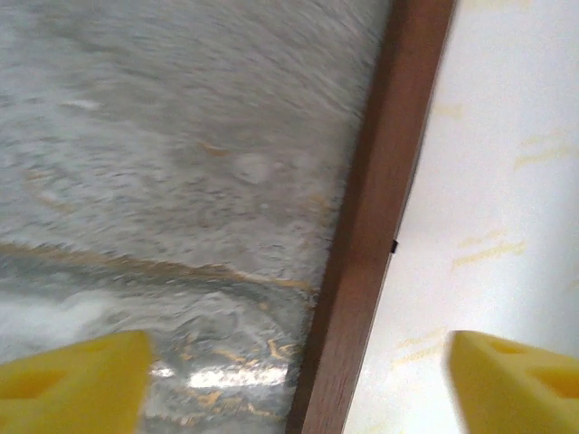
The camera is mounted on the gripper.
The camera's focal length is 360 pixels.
Q: fingertips—the cream sheet located at (x=507, y=181) distance? (Unit: cm)
A: 10.5 cm
